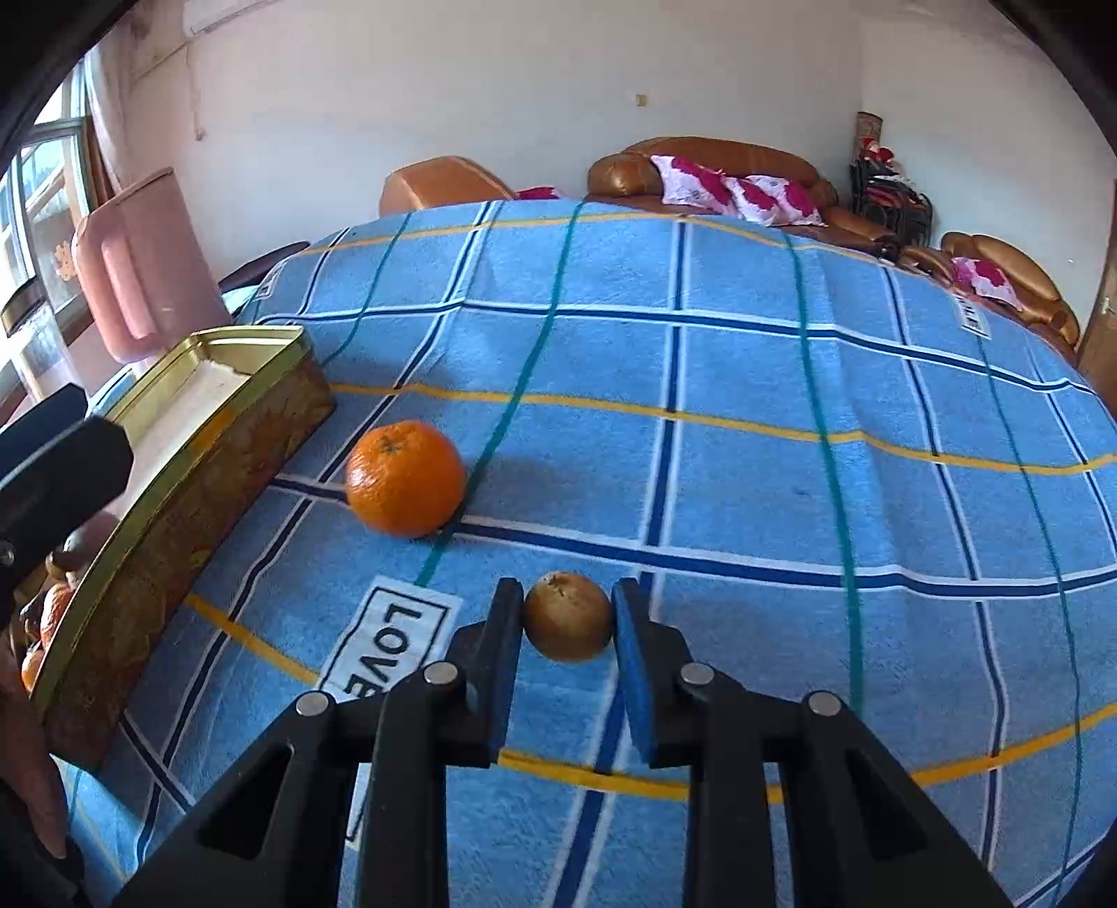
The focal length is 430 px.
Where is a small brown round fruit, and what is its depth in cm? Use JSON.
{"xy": [568, 615], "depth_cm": 10.5}
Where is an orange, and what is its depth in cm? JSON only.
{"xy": [405, 479], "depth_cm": 14.1}
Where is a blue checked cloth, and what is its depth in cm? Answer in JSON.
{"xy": [734, 434], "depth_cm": 18.6}
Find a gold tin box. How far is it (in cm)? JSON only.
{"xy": [209, 446], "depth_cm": 14.7}
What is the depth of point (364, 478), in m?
0.142
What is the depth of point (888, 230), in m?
2.025
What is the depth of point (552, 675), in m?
0.120
